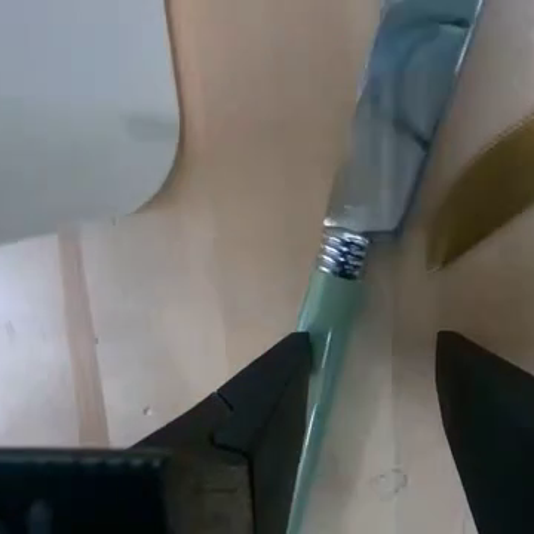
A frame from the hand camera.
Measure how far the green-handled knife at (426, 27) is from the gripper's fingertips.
68 mm
